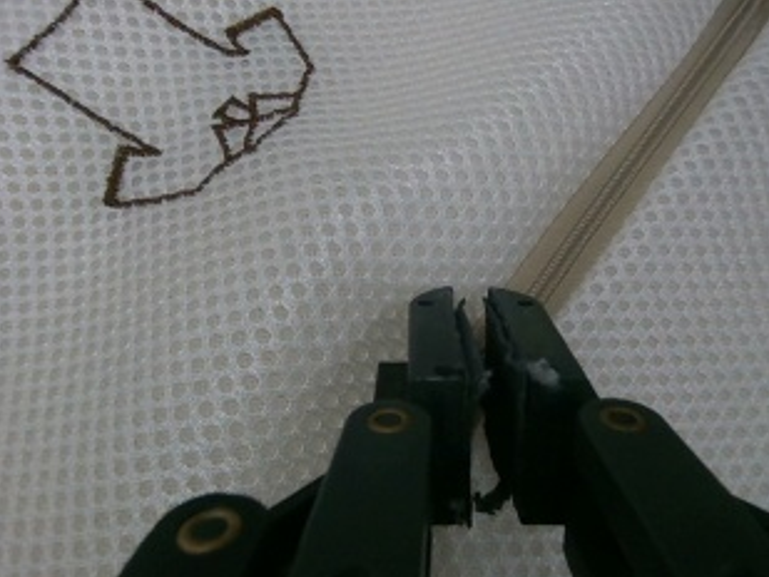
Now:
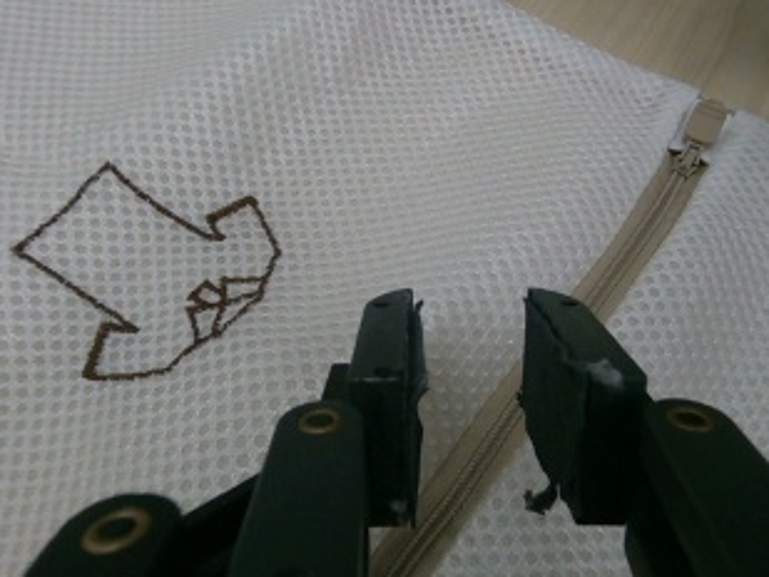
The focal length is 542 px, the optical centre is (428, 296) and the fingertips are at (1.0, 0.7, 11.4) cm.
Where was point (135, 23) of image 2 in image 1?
out of view
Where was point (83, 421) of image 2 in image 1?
[109, 248]
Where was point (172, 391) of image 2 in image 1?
[206, 209]
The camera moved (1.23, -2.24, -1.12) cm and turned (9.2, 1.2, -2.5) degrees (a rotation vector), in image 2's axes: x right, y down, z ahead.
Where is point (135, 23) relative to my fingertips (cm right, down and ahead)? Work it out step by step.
In image 1: out of view, so can't triangulate
Depth by eye ≈ 18.3 cm
Right of the camera = (x - centre x) * depth / focal length = (135 - 428) * 18.3 / 542 = -9.9 cm
Down from the camera = (y - centre y) * depth / focal length = (23 - 296) * 18.3 / 542 = -9.2 cm
From the fingertips = (right, down, depth) - fingertips = (-9.9, -9.2, 18.3) - (1.0, 0.7, 11.4) = (-10.9, -9.9, 6.9) cm
If I closed now, would that point be between the fingertips? no
